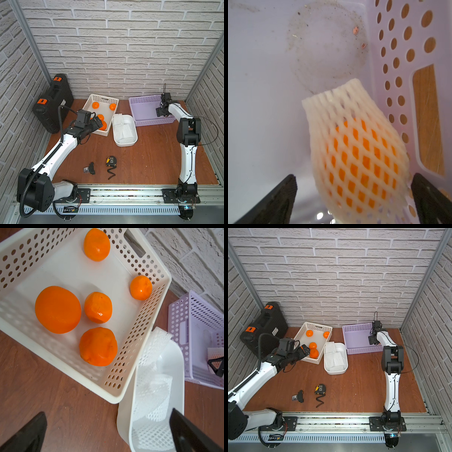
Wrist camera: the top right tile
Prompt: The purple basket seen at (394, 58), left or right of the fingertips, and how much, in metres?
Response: 0.031 metres right, approximately.

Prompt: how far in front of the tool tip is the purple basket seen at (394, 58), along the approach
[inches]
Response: About 1.8 inches.

